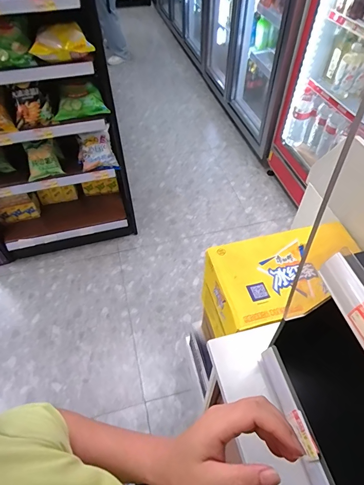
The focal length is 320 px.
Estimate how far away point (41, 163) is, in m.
1.431
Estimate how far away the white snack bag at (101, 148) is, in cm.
148.1
